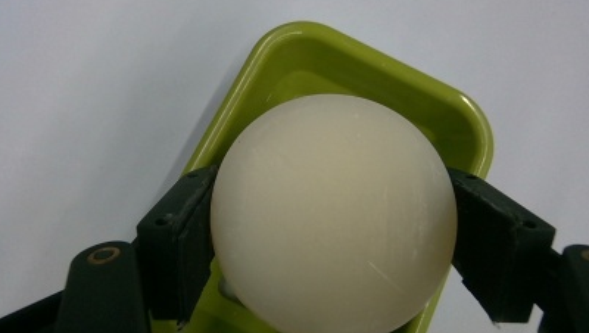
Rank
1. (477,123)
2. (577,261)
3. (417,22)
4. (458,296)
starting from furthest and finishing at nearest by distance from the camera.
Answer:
(417,22), (458,296), (477,123), (577,261)

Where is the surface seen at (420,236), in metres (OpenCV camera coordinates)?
(0.029, 0.016, 0.073)

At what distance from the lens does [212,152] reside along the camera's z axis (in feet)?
0.351

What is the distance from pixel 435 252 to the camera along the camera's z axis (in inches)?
2.93

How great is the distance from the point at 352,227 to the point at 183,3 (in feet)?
0.463

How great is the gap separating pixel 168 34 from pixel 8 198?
0.320ft

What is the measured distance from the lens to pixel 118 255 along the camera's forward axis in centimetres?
6.5

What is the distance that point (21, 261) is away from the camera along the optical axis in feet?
0.424

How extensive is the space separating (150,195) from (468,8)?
18.3 centimetres

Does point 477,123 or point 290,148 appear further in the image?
point 477,123

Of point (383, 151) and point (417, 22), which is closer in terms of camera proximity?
point (383, 151)

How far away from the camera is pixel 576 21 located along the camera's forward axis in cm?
16.9

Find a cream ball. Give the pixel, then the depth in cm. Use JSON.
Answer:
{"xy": [333, 217], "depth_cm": 7.2}

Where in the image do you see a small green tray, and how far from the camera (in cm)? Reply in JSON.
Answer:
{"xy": [398, 71], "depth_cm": 11.8}

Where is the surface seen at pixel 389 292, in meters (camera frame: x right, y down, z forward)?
(0.021, 0.028, 0.072)

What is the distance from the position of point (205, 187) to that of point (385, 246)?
0.046m

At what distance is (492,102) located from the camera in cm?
15.7

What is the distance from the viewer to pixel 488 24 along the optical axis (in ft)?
0.543

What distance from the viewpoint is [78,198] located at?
135 millimetres
